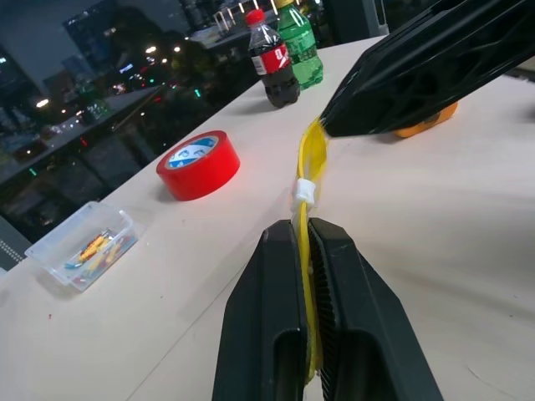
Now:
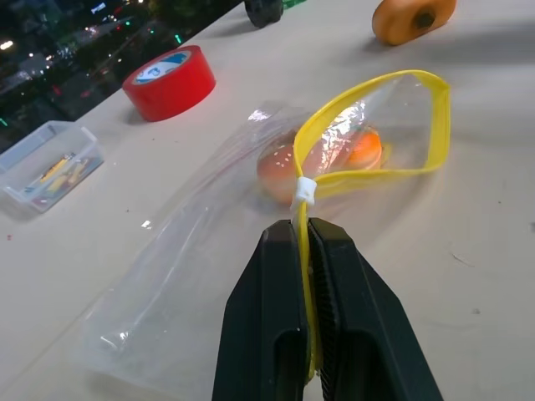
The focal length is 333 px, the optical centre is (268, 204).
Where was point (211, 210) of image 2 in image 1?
hidden
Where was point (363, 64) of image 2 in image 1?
[376, 155]
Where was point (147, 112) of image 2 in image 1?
[178, 192]
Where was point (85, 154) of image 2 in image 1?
[122, 235]
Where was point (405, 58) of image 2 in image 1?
[415, 151]
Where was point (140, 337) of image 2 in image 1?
out of view
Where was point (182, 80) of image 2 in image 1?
[211, 165]
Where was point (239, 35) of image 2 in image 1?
[260, 114]
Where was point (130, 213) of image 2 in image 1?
[166, 300]
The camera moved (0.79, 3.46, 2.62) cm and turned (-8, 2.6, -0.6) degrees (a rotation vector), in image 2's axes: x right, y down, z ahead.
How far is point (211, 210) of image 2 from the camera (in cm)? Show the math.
In image 1: hidden, so can't triangulate
Depth by eye ≈ 22.6 cm
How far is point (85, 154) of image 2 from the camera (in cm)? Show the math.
In image 1: (122, 235)
Lens distortion: small
Corrected for the turn = (122, 235) rotated by (8, -2.6, 0.6) degrees = (104, 187)
Disparity in y = 187 − 154 = 33 px
Pixels from centre = 187 − 204 = -17 px
Depth = (focal length × move down − pixels from centre × move ahead) ÷ disparity = (333 × 3.46 − (-17) × 2.62) ÷ 33 = (1152.18 − (-44.54)) ÷ 33 = 1196.72 ÷ 33 = 36.3 cm
